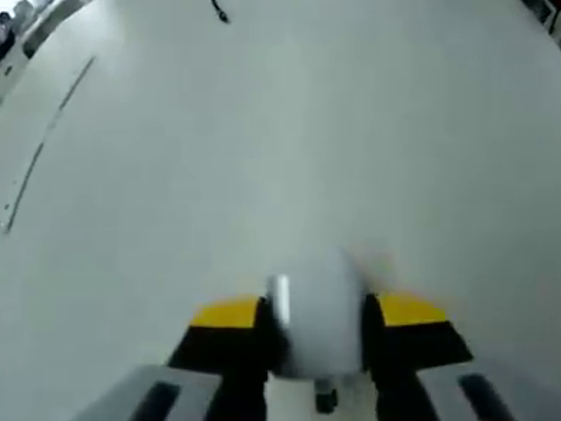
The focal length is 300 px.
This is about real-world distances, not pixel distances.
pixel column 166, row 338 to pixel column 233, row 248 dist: 6.8 centimetres
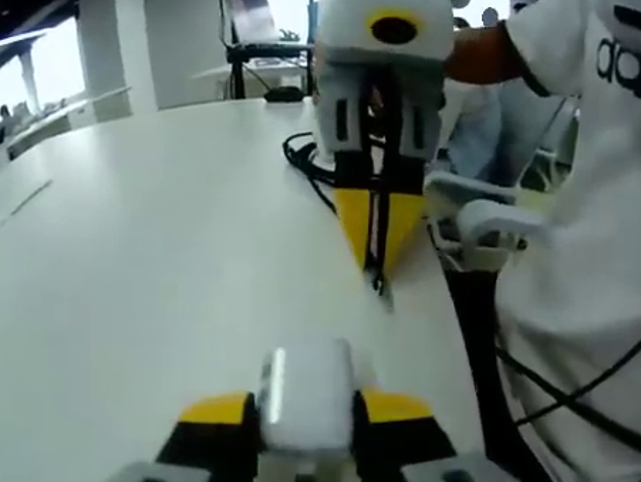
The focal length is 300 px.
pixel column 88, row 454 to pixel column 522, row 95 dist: 105.7 centimetres
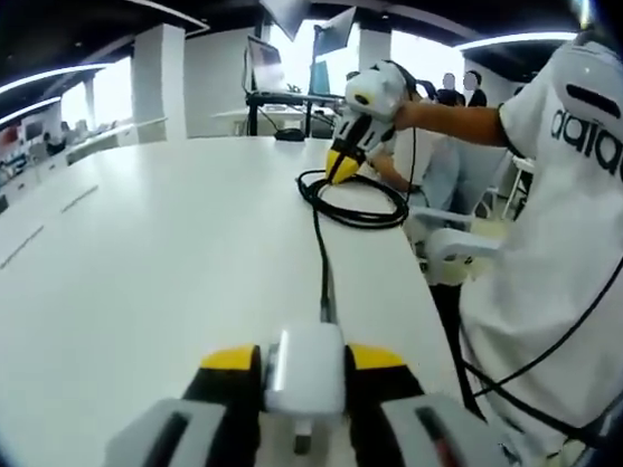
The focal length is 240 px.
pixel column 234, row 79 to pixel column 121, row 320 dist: 527.8 centimetres
